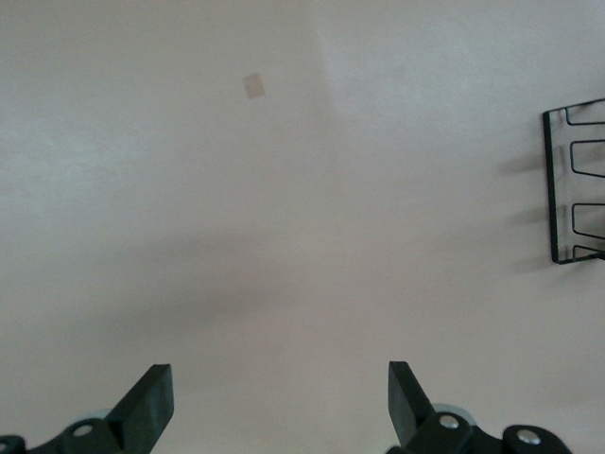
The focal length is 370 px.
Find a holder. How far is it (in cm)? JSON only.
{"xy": [575, 184], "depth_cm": 52.9}
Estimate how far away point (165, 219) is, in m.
0.53
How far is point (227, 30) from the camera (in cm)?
48.3
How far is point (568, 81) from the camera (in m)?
0.50
